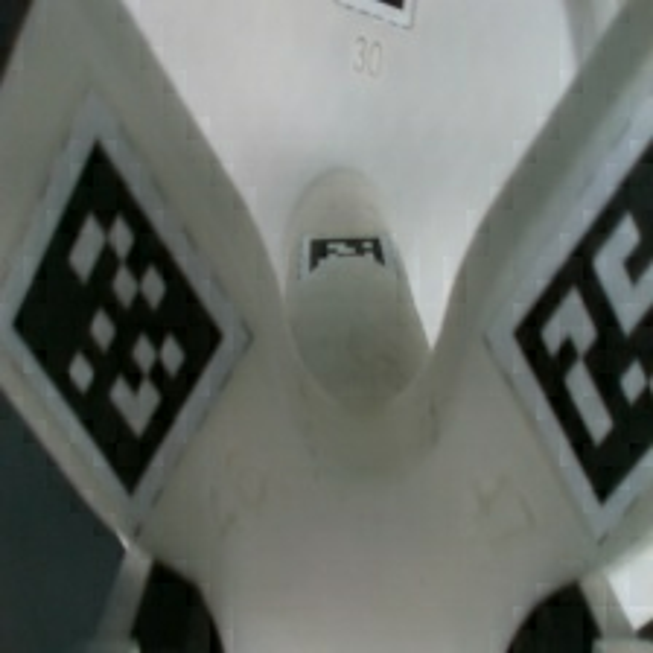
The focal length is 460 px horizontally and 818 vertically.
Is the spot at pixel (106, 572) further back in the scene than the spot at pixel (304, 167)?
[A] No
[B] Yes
[B]
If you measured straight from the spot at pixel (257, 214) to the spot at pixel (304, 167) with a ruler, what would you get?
0.020 m
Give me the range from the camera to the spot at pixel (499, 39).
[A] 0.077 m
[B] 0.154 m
[B]
